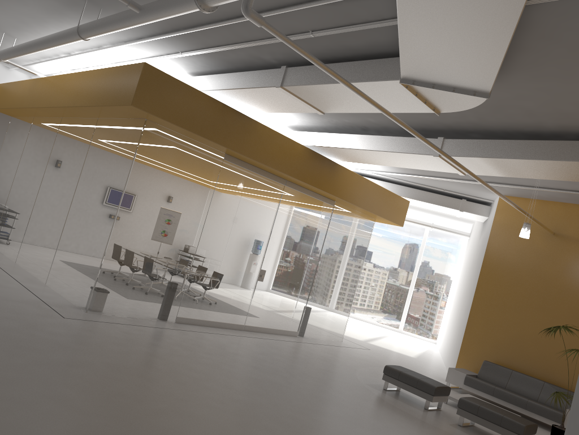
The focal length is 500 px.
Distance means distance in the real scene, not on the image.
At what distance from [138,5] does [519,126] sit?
5.42m

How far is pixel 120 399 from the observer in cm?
488

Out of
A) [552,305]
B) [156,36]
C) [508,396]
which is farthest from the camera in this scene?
[552,305]

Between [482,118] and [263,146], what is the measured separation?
12.9ft

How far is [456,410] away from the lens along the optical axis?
8636 mm

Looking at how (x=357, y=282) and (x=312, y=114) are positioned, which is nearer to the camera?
(x=312, y=114)

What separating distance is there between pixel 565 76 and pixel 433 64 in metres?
1.55

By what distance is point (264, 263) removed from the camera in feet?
34.8

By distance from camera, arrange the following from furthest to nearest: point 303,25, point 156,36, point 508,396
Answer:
point 508,396 → point 156,36 → point 303,25

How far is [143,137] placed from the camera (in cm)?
829

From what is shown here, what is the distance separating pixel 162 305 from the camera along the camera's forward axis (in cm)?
902

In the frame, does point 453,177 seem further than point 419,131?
Yes

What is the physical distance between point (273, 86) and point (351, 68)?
56.6 inches

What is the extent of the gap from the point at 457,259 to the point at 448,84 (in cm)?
1510

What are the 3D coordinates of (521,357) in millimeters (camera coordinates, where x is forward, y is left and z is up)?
(10698, -4940, -2986)

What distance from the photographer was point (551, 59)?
522 centimetres

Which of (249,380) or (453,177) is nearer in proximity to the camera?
(249,380)

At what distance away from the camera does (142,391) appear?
5253 millimetres

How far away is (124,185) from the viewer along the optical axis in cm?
819

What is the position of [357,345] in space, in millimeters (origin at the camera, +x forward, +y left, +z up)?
(13056, -1759, -3320)

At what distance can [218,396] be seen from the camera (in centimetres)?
581

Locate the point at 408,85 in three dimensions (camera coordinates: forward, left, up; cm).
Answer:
(594, -141, 156)

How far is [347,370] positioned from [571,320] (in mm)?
4797
